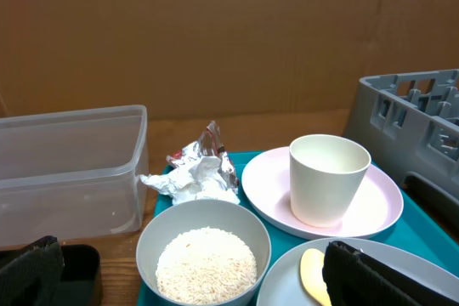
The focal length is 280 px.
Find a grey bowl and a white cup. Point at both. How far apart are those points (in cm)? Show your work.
Grey bowl: pixel (199, 213), depth ≈ 30.2 cm
White cup: pixel (330, 161), depth ≈ 31.5 cm
Difference in the image plane ≈ 16.1 cm
Depth difference = 31.5 - 30.2 = 1.3 cm
Distance = sqrt(difference in the image plane^2 + depth difference^2) = sqrt(16.1^2 + 1.3^2) = 16.2 cm
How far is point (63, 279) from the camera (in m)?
0.275
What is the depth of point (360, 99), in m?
0.439
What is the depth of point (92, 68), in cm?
58.5
